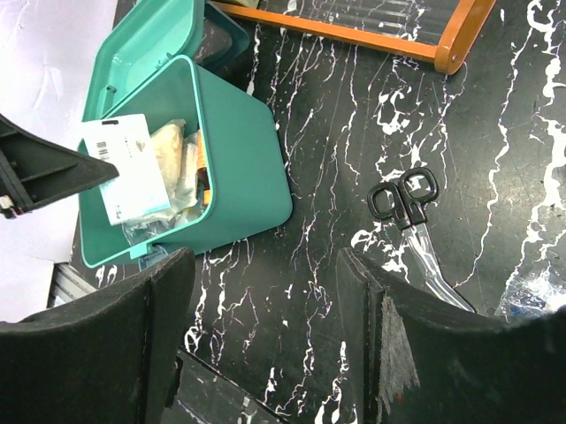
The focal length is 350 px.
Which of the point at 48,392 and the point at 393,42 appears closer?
the point at 48,392

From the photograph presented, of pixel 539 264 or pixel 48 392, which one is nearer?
pixel 48 392

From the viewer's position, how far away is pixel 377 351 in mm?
92

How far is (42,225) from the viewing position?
0.651 m

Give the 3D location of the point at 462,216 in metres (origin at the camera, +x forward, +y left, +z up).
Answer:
(0.280, -0.145, -0.001)

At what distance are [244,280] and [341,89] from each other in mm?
237

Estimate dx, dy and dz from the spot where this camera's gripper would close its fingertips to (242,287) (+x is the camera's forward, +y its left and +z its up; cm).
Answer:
(26.0, 4.0, -6.8)

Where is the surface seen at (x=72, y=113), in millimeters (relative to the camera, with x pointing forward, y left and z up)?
(642, 394, 190)

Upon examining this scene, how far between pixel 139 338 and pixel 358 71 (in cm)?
32.9

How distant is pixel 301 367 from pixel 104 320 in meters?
0.320

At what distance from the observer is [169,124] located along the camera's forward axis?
0.404 metres

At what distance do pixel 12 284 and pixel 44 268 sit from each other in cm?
5.6

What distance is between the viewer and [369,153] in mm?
331

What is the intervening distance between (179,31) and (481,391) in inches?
18.47

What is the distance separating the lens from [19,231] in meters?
0.624

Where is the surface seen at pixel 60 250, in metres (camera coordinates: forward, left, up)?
(0.686, 0.444, -0.070)

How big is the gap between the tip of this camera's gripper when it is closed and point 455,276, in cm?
19.9

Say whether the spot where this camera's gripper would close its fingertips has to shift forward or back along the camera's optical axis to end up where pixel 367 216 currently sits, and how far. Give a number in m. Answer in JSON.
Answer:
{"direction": "forward", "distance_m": 0.178}

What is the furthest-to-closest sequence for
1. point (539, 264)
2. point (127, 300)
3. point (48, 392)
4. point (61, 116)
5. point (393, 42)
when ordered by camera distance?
point (61, 116) > point (393, 42) > point (539, 264) > point (127, 300) > point (48, 392)

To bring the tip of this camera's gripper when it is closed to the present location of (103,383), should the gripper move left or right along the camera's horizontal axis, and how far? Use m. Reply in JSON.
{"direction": "left", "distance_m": 0.028}

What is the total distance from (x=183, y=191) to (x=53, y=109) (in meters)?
0.408

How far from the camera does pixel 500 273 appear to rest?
26.2 centimetres

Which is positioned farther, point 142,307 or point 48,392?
point 142,307

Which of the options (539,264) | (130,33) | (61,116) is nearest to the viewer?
(539,264)

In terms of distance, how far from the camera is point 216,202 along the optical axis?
0.276 metres

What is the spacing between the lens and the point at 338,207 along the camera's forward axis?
0.345m

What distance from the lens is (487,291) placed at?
0.266m
